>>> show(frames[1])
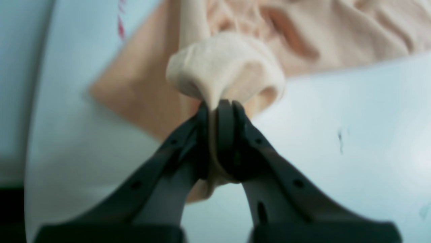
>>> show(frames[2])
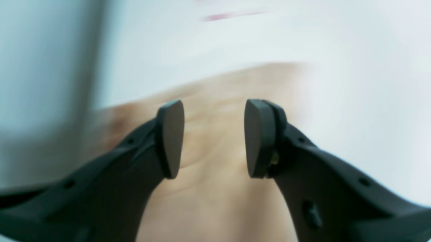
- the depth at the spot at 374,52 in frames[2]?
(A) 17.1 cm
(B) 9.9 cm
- A
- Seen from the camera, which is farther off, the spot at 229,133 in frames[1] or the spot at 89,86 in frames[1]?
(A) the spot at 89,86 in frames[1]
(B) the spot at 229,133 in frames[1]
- A
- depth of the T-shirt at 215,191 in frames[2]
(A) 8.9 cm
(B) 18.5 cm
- B
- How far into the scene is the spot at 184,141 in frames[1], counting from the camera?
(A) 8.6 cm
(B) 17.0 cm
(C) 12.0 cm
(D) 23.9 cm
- A
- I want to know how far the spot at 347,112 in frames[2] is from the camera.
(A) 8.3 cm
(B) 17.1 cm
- B
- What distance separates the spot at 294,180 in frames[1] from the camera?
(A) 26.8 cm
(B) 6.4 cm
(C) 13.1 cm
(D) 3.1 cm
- B
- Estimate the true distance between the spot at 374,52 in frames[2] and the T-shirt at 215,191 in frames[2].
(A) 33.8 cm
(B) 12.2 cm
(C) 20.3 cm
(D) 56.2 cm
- C
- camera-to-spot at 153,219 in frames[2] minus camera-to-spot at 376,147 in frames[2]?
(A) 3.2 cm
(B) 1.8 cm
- A
